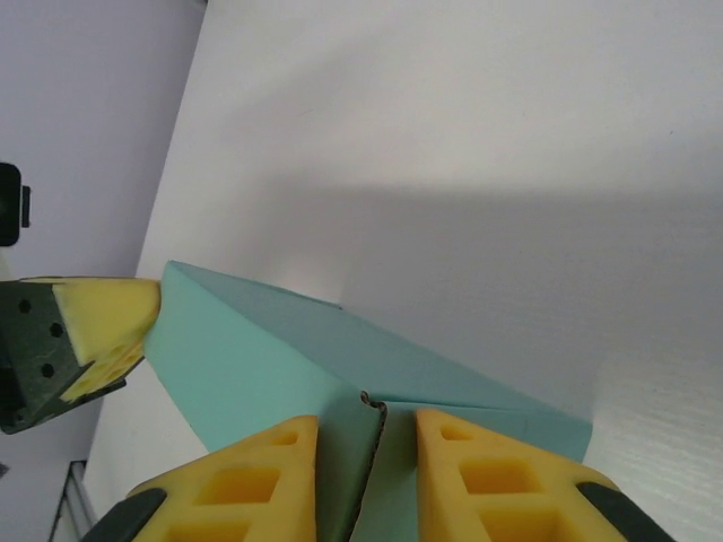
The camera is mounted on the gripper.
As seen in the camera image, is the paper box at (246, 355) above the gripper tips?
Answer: yes
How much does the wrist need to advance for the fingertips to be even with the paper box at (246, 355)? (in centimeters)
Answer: 3.3 cm
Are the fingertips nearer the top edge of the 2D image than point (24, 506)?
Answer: yes
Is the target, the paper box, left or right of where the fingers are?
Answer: left
